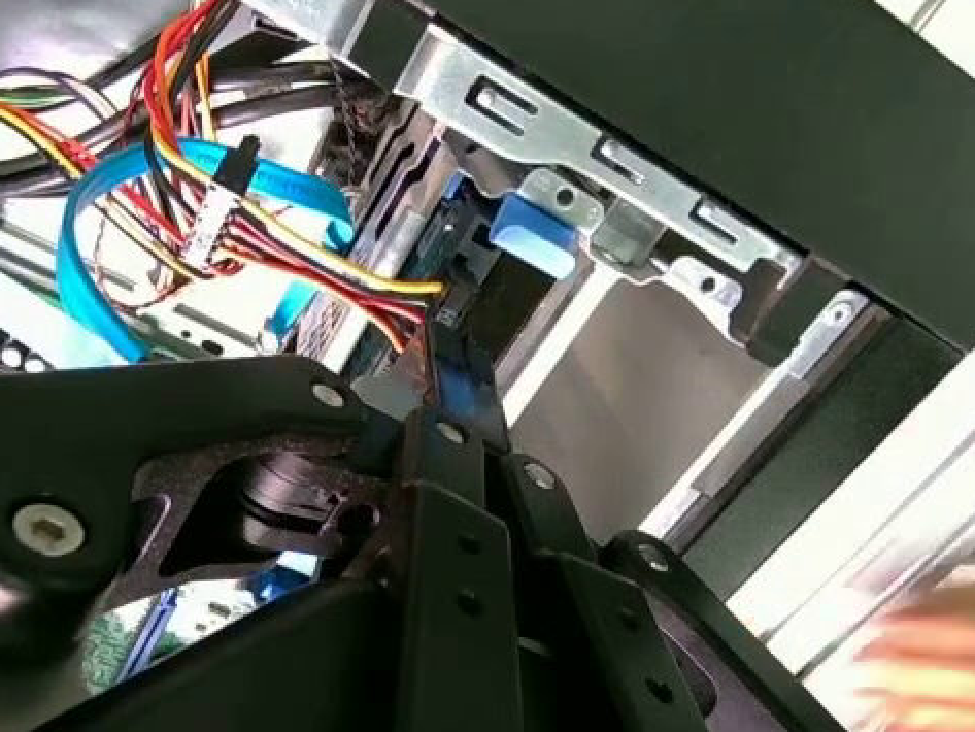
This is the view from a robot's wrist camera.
longest extent of the blue rail at pixel (526, 221) - 0.017 m
